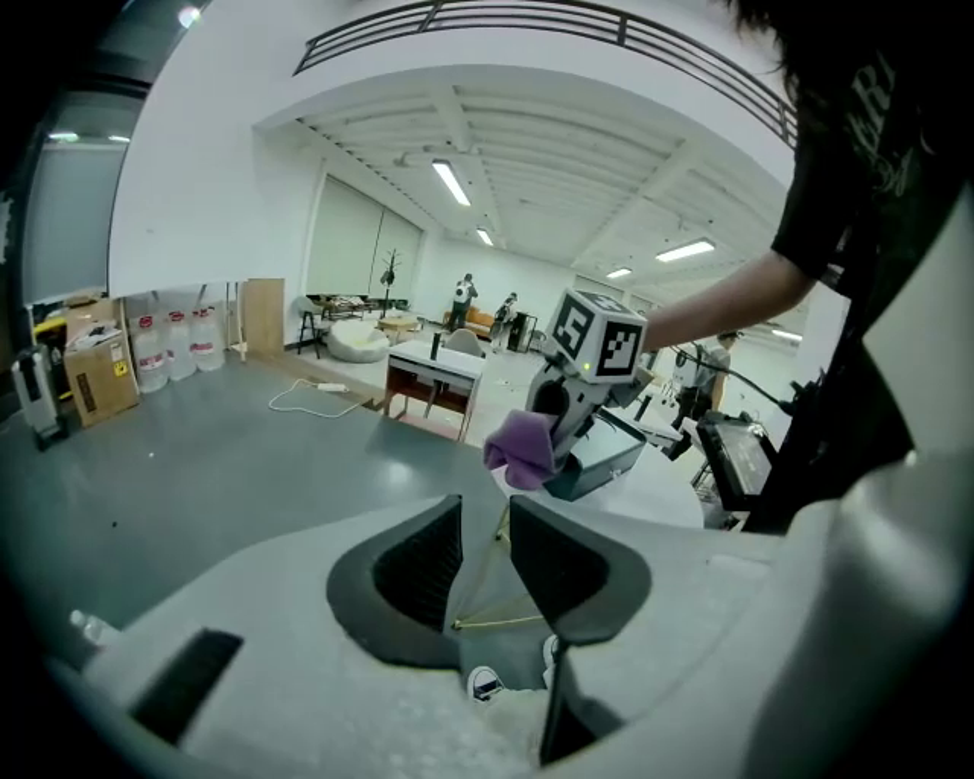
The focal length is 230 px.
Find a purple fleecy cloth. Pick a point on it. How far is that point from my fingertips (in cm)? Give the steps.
Where the fingertips would meet: pixel (502, 489), depth ≈ 11.0 cm
Purple fleecy cloth: pixel (522, 441), depth ≈ 24.2 cm
Forward = object depth − fingertip depth = 24.2 − 11.0 = 13.2 cm
Right of the fingertips ≈ 3.1 cm
Down from the fingertips ≈ 1.0 cm
Total distance = √(forward² + right² + down²) = √(13.2² + 3.1² + 1.0²) = 13.6 cm
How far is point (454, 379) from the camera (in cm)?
136.1
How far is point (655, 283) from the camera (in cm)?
403.2
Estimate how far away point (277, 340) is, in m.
2.310
